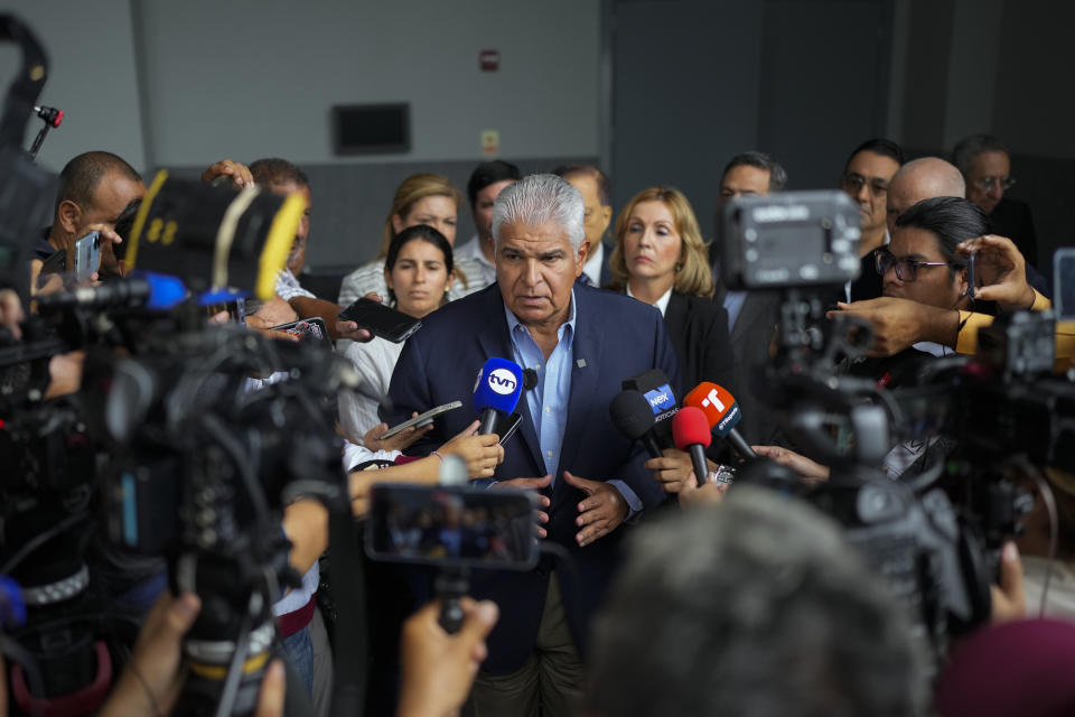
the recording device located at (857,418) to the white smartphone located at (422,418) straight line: 0.8 m
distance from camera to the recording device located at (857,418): 1.4 m
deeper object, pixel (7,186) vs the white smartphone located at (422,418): the white smartphone located at (422,418)
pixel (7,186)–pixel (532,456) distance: 1.0 m
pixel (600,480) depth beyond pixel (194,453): 0.8 m
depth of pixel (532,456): 2.2 m
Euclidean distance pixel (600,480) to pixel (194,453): 0.9 m
